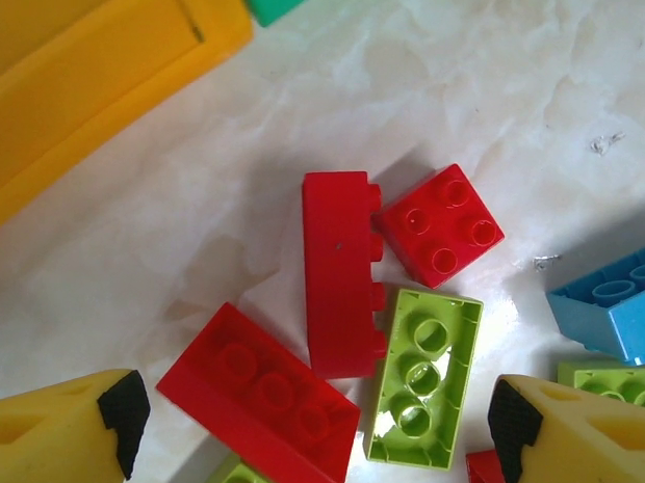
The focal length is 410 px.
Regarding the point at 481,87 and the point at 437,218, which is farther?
the point at 481,87

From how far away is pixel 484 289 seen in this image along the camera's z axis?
162mm

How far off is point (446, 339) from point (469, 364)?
1.2 centimetres

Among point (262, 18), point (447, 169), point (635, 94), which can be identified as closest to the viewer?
point (262, 18)

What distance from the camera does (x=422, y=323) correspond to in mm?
148

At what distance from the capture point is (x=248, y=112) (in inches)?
5.95

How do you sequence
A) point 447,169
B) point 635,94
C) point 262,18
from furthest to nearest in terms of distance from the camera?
point 635,94, point 447,169, point 262,18

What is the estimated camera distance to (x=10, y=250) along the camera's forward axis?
146mm

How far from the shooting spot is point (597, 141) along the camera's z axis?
0.534 ft

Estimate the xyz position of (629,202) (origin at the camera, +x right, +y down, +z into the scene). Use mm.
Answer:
(123, -16, 165)

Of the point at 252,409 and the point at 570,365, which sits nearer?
the point at 252,409

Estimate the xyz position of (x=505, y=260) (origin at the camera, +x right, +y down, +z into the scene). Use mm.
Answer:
(72, 7, 162)

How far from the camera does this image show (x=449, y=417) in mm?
151

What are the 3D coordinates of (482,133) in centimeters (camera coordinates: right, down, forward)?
(6.2, -4.2, 15.9)

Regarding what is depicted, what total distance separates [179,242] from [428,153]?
100mm

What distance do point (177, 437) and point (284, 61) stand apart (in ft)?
0.486

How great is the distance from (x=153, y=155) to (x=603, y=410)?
149mm

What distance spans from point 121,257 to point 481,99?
14.9 cm

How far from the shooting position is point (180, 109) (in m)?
0.149

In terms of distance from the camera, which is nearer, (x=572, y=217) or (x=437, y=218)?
(x=437, y=218)

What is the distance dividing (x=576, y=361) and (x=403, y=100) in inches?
4.80

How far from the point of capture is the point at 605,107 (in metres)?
0.162

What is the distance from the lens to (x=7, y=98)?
0.335 feet
